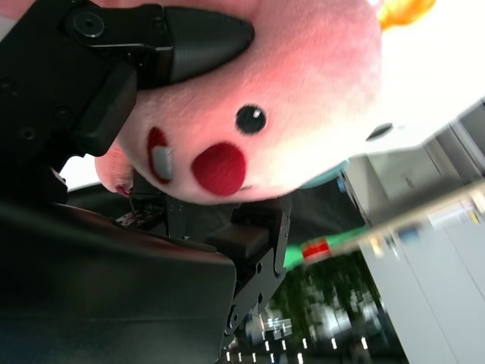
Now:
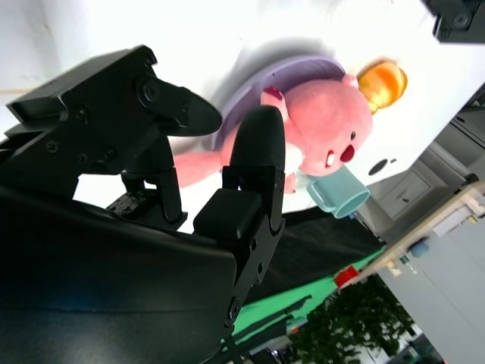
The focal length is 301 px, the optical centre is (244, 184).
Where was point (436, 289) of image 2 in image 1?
[412, 275]
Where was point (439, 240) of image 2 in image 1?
[431, 229]
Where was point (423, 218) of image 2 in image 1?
[421, 203]
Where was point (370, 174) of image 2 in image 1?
[365, 139]
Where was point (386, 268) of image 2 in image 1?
[369, 244]
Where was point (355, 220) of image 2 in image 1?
[345, 193]
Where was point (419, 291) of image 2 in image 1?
[395, 273]
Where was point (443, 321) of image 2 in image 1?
[410, 306]
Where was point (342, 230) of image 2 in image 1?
[325, 201]
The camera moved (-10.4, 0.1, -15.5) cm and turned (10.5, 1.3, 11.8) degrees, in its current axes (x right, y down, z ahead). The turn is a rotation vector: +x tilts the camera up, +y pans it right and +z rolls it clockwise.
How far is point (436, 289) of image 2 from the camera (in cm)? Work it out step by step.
In image 1: (412, 275)
Lens distortion: small
With the camera's turn undone = (412, 275) rotated by (-10.5, -1.3, -11.8) degrees = (435, 298)
Disparity in y = 298 - 289 = 9 px, too small to triangulate
Depth by eye: about 215.0 cm
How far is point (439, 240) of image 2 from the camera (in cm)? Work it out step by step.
In image 1: (431, 229)
Lens distortion: small
With the camera's turn undone = (431, 229) rotated by (-10.5, -1.3, -11.8) degrees = (439, 246)
Disparity in y = 246 - 240 = 6 px, too small to triangulate
Depth by eye: about 204.3 cm
